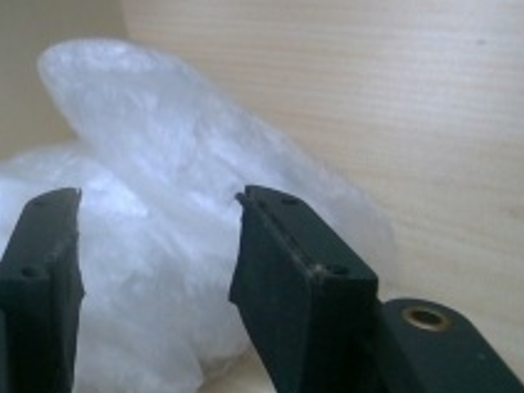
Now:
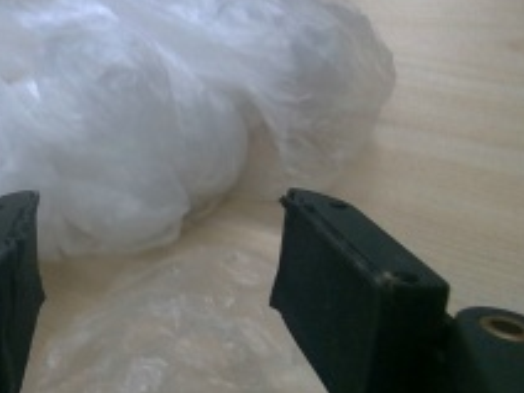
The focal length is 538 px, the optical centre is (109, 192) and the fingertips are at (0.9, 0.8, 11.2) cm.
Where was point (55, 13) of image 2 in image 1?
[88, 198]
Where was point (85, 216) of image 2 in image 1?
[111, 386]
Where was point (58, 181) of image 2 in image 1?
[90, 343]
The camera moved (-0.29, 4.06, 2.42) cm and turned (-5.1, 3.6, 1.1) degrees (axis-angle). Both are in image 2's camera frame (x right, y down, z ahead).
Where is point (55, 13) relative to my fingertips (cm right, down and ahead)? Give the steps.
Same point in image 1: (88, 198)
Lens distortion: small
Corrected for the turn = (88, 198) rotated by (5.1, -3.6, -1.1) degrees = (54, 151)
Disparity in y = 151 - 13 = 138 px
Pixels from centre = 151 - 192 = -41 px
Depth = (focal length · move down - pixels from centre · move ahead) / disparity = (538 · 4.06 - (-41) · 2.42) / 138 = (2184.28 - (-99.22)) / 138 = 2283.5 / 138 = 16.5 cm
Right of the camera = (x - centre x) · depth / focal length = (55 - 109) · 16.5 / 538 = -1.7 cm
Down from the camera = (y - centre y) · depth / focal length = (13 - 192) · 16.5 / 538 = -5.5 cm
Offset = (right, down, depth) - fingertips = (-1.7, -5.5, 16.5) - (0.9, 0.8, 11.2) = (-2.6, -6.3, 5.3) cm
Between the fingers? no
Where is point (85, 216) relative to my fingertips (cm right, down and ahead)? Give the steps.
Same point in image 1: (111, 386)
Lens distortion: small
Corrected for the turn = (111, 386) rotated by (5.1, -3.6, -1.1) degrees = (81, 334)
Disparity in y = 334 - 216 = 118 px
Pixels from centre = 334 - 192 = 142 px
Depth = (focal length · move down - pixels from centre · move ahead) / disparity = (538 · 4.06 - 142 · 2.42) / 118 = (2184.28 - 343.64) / 118 = 1840.64 / 118 = 15.6 cm
Right of the camera = (x - centre x) · depth / focal length = (85 - 109) · 15.6 / 538 = -0.7 cm
Down from the camera = (y - centre y) · depth / focal length = (216 - 192) · 15.6 / 538 = 0.7 cm
Offset = (right, down, depth) - fingertips = (-0.7, 0.7, 15.6) - (0.9, 0.8, 11.2) = (-1.6, -0.1, 4.4) cm
Between the fingers? no
